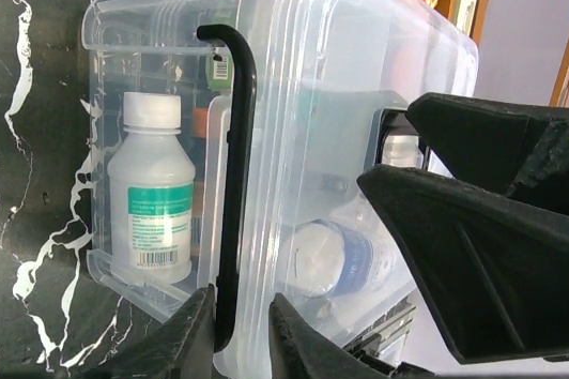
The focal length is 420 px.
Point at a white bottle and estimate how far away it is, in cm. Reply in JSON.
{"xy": [151, 170], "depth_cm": 20.7}
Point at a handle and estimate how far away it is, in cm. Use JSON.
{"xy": [220, 35], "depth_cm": 12.0}
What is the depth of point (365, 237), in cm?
20.3
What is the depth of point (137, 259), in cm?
22.0
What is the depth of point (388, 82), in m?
0.180
